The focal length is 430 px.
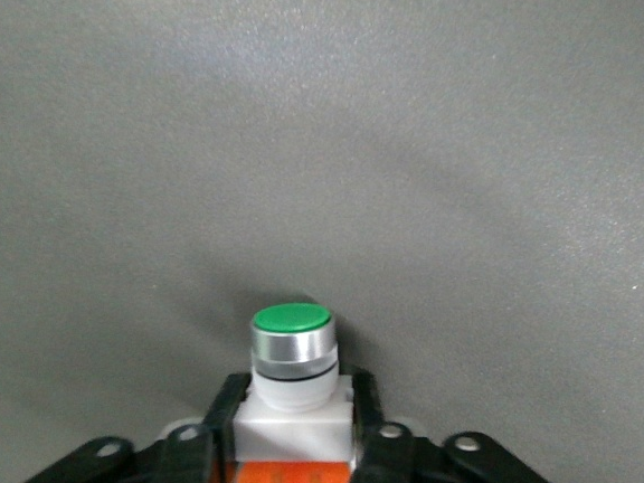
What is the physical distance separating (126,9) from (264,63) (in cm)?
4.7

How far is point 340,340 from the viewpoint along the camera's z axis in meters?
0.153

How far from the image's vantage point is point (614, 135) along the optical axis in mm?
134

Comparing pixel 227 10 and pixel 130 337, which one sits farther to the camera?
pixel 130 337

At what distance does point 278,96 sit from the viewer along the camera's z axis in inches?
5.52

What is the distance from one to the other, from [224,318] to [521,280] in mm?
104

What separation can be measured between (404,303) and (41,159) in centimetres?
13.4

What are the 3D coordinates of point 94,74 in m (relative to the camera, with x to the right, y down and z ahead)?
(-0.075, -0.055, 0.144)

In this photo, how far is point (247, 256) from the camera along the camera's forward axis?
0.150 meters

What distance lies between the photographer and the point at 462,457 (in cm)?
10.3

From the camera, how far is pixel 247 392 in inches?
5.68

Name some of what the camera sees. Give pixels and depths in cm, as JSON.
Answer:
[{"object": "orange block", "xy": [297, 482], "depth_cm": 13.3}]

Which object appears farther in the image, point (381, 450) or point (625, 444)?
point (625, 444)

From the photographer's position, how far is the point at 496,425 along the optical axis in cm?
15.4

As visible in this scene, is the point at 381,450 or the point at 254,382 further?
the point at 254,382

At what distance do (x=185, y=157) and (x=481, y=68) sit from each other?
0.325 ft

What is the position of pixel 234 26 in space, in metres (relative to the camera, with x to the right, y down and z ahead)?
(-0.028, -0.067, 0.138)

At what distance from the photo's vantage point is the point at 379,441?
4.40 inches
